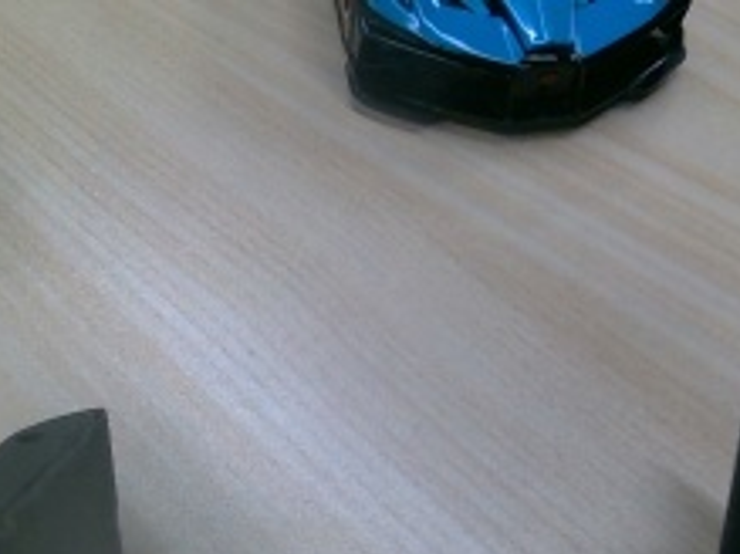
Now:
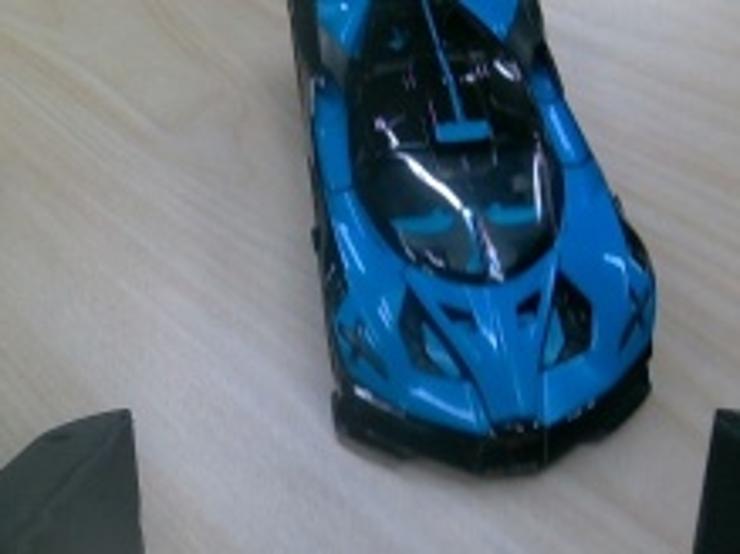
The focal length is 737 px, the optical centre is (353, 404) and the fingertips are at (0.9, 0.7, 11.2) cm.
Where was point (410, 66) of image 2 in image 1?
out of view
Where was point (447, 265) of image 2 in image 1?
out of view
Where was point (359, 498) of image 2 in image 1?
[383, 158]
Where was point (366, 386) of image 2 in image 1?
[389, 16]
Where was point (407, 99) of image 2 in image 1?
out of view
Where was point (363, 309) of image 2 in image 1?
out of view
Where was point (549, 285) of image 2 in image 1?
out of view
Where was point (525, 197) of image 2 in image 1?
out of view
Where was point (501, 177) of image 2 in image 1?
out of view
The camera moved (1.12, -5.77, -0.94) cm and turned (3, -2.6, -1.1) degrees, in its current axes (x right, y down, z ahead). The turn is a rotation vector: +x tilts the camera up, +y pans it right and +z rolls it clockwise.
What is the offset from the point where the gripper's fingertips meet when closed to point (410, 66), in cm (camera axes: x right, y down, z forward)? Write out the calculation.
In image 1: out of view, so can't triangulate
Depth ≈ 17.5 cm
Right of the camera = (x - centre x) · depth / focal length = (410 - 353) · 17.5 / 737 = 1.4 cm
Down from the camera = (y - centre y) · depth / focal length = (66 - 404) · 17.5 / 737 = -8.0 cm
Offset = (right, down, depth) - fingertips = (1.4, -8.0, 17.5) - (0.9, 0.7, 11.2) = (0.5, -8.7, 6.3) cm
Is that point where the fingertips would close? no
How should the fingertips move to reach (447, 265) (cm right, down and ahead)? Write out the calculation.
In image 1: out of view, so can't triangulate
Depth ≈ 15.3 cm
Right of the camera = (x - centre x) · depth / focal length = (447 - 353) · 15.3 / 737 = 2.0 cm
Down from the camera = (y - centre y) · depth / focal length = (265 - 404) · 15.3 / 737 = -2.9 cm
Offset = (right, down, depth) - fingertips = (2.0, -2.9, 15.3) - (0.9, 0.7, 11.2) = (1.1, -3.6, 4.1) cm
Is that point where the fingertips would close? no
